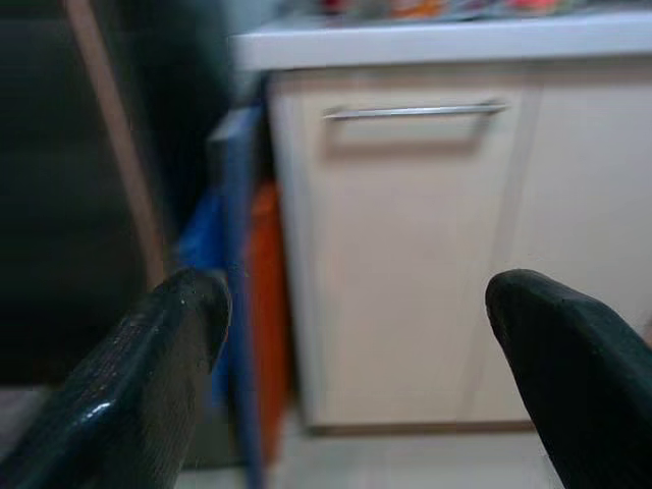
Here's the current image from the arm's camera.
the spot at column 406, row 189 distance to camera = 0.575 meters
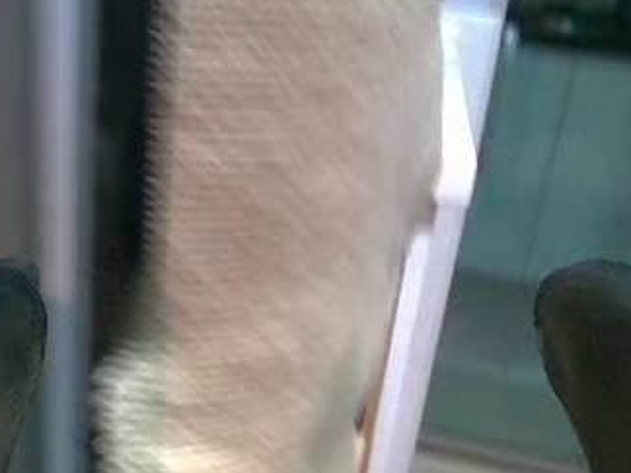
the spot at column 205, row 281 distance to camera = 0.129 meters
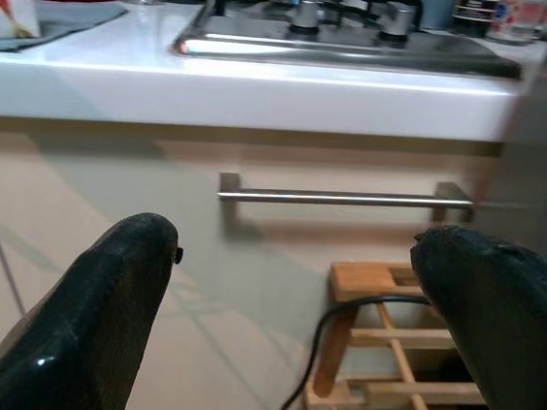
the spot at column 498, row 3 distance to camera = 0.553 meters
